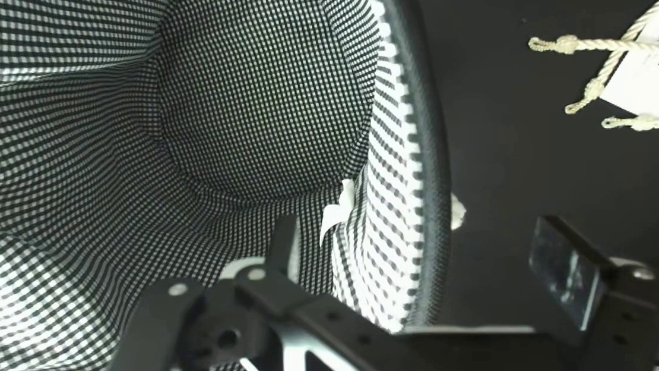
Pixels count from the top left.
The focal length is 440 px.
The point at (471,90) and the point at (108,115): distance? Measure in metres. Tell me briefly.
Straight line: 0.459 metres.
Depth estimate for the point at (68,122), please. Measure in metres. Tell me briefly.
0.396 metres or so.
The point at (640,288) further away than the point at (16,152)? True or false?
False
